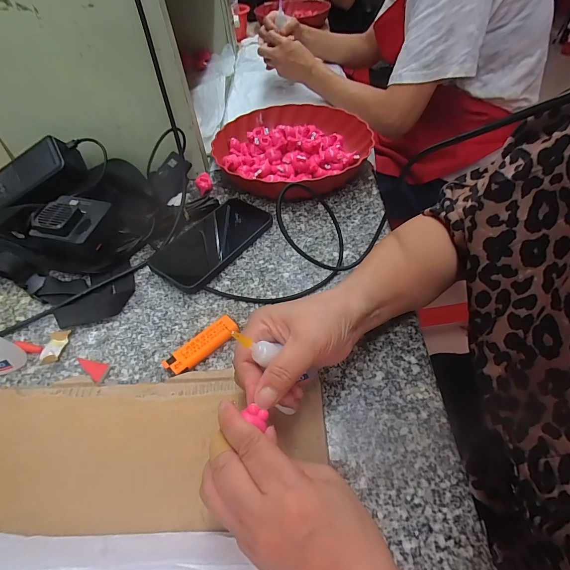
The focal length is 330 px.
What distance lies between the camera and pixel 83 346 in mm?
355

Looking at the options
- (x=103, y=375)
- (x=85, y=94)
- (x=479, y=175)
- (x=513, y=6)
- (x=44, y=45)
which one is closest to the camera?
(x=103, y=375)

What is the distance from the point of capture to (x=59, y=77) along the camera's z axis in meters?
0.436

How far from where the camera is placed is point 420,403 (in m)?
0.297

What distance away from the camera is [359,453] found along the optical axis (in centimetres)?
27.3

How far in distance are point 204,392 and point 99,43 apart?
1.442ft

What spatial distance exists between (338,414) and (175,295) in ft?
0.745

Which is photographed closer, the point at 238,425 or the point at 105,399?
the point at 238,425

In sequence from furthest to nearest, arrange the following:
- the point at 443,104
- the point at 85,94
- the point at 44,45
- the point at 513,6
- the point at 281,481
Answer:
1. the point at 443,104
2. the point at 513,6
3. the point at 85,94
4. the point at 44,45
5. the point at 281,481

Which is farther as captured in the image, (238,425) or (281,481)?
(238,425)

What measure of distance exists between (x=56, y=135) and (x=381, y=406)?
0.571 meters

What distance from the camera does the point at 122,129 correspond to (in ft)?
1.623

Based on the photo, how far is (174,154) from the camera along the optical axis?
475 millimetres

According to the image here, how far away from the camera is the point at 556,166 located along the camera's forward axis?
9.88 inches

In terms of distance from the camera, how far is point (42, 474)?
10.46 inches

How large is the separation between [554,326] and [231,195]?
0.432m

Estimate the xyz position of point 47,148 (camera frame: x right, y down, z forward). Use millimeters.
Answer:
(-321, -185, 450)

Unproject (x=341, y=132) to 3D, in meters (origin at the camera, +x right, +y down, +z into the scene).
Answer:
(0.100, -0.268, 0.583)

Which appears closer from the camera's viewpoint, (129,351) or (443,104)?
(129,351)

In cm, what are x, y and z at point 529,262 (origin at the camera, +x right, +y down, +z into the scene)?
(20.0, -1.8, 27.1)

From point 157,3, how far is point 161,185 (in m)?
0.206

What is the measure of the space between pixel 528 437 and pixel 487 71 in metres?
0.644

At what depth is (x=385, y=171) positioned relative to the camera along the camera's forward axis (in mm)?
772
